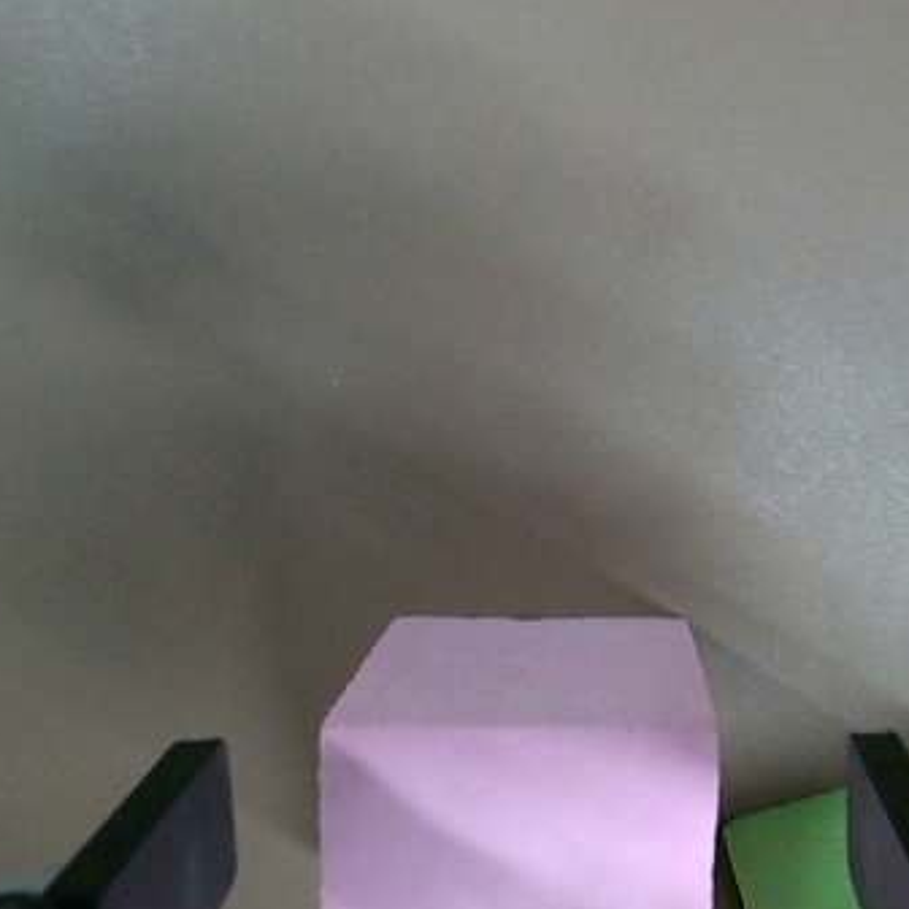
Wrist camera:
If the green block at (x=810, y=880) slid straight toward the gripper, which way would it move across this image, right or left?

Left

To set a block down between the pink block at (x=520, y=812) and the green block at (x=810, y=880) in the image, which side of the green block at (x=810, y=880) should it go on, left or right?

Left

